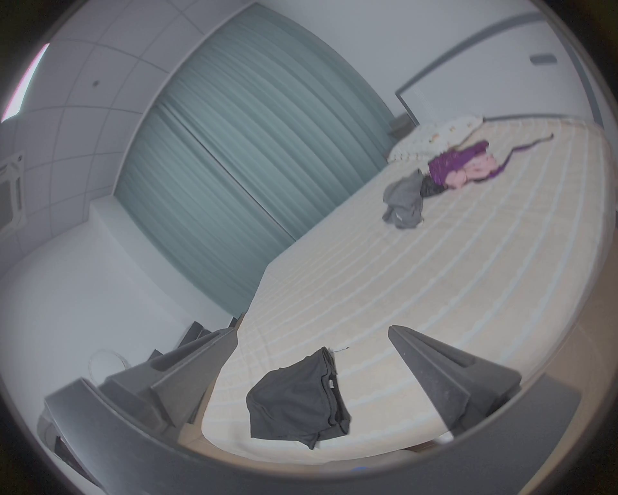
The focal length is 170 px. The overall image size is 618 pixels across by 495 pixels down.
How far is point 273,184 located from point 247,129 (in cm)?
64.1

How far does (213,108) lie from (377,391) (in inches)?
90.65

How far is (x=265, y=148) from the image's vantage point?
58.50 inches

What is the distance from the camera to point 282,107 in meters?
1.317

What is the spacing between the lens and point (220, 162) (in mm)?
1524

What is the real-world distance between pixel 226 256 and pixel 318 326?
6.003ft

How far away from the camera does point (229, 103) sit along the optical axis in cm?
127.0

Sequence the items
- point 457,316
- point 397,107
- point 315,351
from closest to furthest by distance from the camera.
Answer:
point 457,316 < point 315,351 < point 397,107

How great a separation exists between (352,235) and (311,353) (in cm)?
58.1

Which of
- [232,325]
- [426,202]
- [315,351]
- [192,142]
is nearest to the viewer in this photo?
[315,351]

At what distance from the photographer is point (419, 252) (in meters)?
0.435

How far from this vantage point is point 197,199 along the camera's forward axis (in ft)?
5.526

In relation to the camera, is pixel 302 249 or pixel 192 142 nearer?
pixel 302 249

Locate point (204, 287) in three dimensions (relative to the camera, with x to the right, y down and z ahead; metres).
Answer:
(-1.557, 0.590, 2.217)

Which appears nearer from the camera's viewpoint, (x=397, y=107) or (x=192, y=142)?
(x=397, y=107)

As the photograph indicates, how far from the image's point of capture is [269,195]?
168.8cm

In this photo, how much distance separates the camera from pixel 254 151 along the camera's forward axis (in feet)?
4.895

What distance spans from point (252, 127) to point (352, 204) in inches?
49.67

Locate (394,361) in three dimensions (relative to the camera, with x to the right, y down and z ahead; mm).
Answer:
(176, 231, 278)

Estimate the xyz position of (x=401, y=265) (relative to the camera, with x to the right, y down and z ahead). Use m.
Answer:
(0.276, 0.051, 0.455)

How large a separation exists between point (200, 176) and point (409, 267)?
2.067m

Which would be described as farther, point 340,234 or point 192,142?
point 192,142

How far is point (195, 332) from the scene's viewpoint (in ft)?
5.952
